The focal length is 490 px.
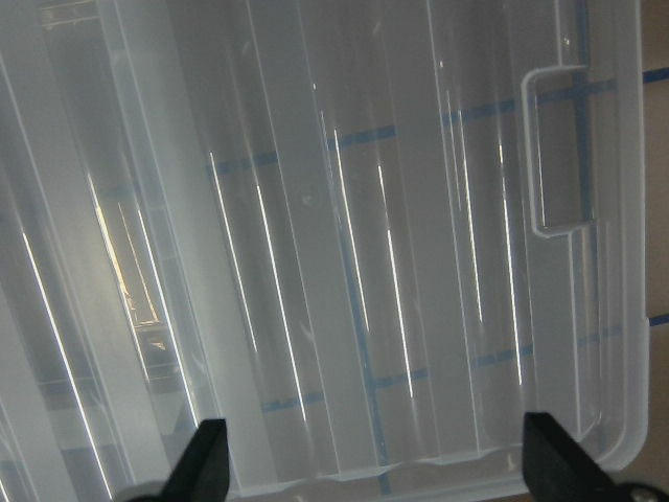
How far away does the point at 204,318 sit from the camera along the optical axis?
45.5 cm

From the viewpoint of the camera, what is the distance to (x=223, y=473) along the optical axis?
0.456ft

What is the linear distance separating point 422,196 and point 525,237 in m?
0.11

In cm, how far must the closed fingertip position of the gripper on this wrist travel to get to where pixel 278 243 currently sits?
29.9

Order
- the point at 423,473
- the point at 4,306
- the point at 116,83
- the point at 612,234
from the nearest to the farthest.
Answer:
the point at 116,83 < the point at 4,306 < the point at 612,234 < the point at 423,473

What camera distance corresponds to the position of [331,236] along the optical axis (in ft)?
1.47

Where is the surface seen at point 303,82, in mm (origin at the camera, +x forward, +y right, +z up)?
(413, -28, 143)

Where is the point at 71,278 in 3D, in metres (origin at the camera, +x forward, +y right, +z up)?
(0.434, -0.237, -0.025)

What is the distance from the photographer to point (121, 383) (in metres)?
0.46

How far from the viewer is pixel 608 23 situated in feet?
1.38

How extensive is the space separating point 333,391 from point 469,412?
14.4cm

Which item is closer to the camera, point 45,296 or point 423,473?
point 45,296

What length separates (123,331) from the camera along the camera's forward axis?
1.476 feet

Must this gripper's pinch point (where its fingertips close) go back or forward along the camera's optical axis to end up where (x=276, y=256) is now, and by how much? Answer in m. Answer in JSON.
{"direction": "forward", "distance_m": 0.288}

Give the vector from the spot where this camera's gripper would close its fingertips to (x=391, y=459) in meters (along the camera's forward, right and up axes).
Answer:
(0.349, 0.046, -0.161)

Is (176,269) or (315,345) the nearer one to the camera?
(176,269)

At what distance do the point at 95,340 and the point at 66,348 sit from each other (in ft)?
0.09

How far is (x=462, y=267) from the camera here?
18.28 inches

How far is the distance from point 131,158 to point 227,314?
6.37 inches

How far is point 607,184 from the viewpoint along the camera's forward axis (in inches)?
17.89

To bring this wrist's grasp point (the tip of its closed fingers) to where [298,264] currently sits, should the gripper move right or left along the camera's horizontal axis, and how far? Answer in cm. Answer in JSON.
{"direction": "left", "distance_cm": 4.7}

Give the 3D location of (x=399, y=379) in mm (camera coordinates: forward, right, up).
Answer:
(488, 63, -129)

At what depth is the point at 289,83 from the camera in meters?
0.41

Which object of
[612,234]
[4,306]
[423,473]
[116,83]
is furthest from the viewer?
[423,473]

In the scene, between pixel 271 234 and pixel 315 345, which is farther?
pixel 315 345

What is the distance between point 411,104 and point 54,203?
0.32 metres

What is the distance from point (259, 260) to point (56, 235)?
0.18 meters
